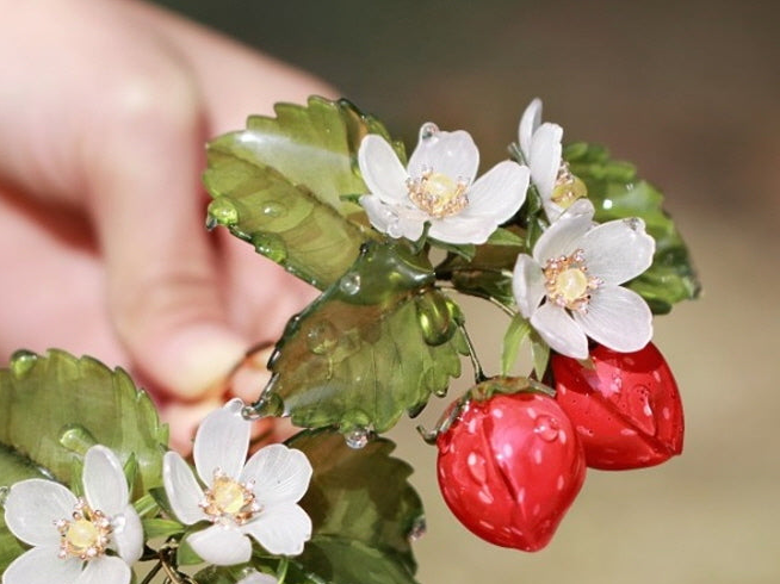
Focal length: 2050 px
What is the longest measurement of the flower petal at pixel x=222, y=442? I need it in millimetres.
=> 11 millimetres
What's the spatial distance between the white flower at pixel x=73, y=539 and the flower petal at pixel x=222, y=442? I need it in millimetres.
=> 22 millimetres
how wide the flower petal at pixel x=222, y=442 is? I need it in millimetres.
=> 6 millimetres
